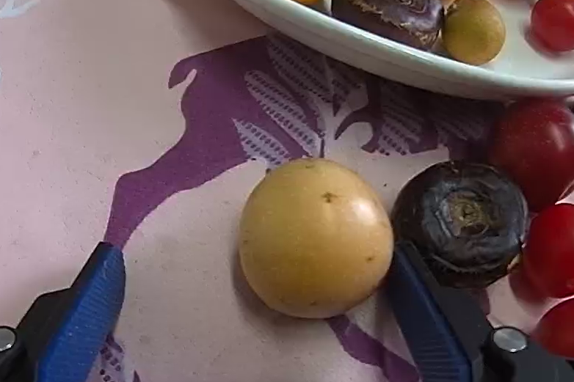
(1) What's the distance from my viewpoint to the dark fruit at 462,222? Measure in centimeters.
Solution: 11.5 centimetres
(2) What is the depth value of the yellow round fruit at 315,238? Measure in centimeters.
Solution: 9.8 centimetres
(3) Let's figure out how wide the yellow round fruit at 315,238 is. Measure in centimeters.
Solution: 3.8 centimetres
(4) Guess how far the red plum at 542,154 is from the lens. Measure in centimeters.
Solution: 12.0 centimetres
